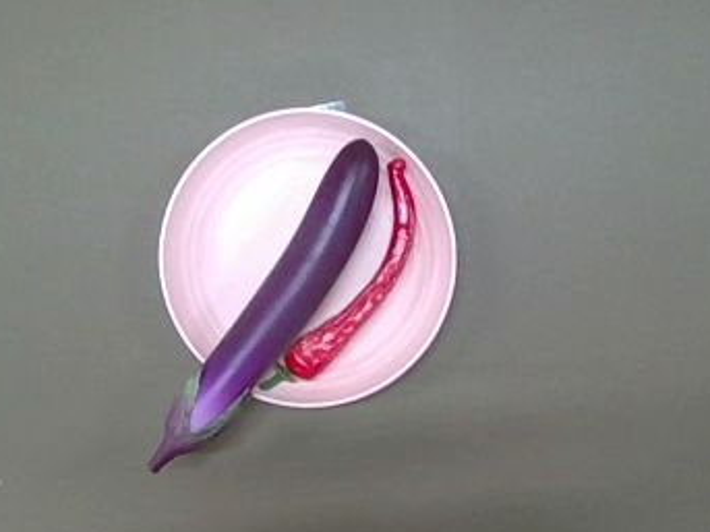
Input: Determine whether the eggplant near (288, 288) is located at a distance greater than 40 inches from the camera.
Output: no
